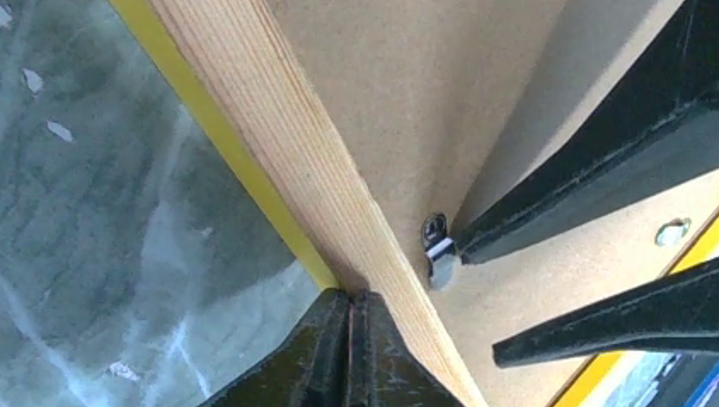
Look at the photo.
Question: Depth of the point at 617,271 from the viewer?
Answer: 242 millimeters

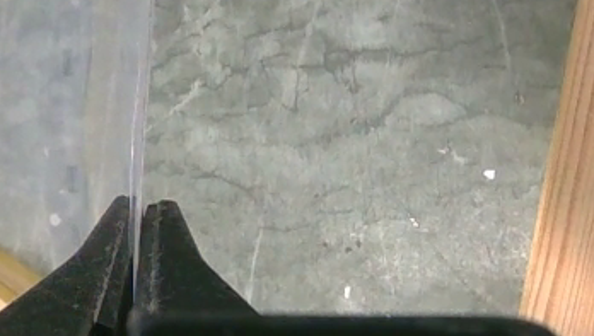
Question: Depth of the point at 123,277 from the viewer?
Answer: 99 millimeters

